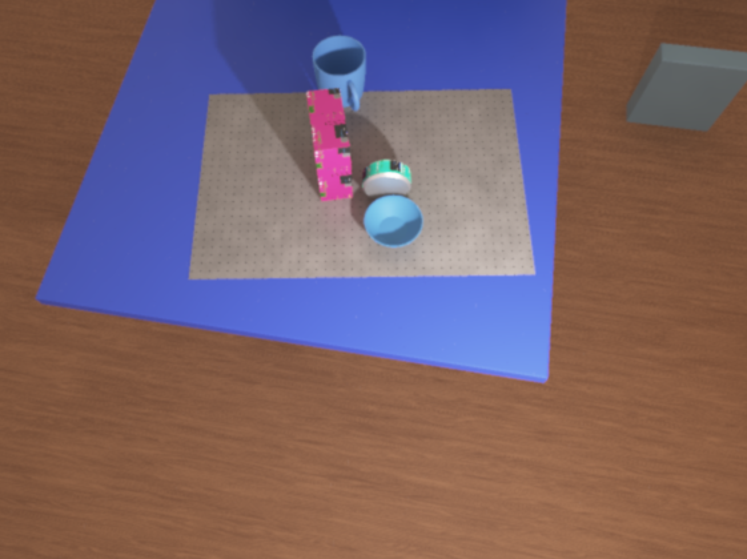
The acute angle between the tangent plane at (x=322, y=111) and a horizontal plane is 0 deg.
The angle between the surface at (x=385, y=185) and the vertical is 0 deg.
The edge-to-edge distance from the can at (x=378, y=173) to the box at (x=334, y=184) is 0.7 in.
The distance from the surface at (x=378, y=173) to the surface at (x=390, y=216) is 3.5 in.
